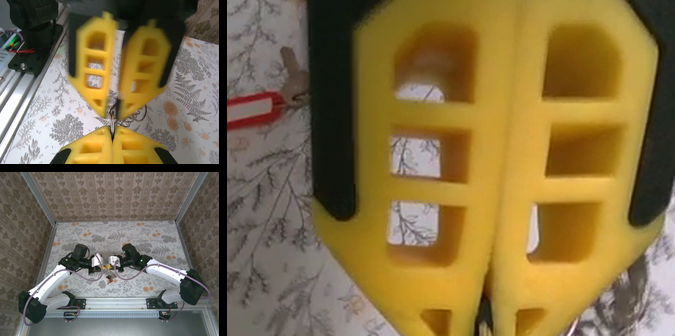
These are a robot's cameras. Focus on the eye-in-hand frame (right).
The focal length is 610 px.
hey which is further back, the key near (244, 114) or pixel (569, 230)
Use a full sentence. Given the key near (244, 114) and pixel (569, 230), the farther one from the lens is the key near (244, 114).
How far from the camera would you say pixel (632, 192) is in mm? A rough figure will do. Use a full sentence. By my estimate, pixel (632, 192) is 86 millimeters from the camera.
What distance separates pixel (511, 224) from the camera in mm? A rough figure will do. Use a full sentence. Measured from the camera, pixel (511, 224) is 85 millimeters away.
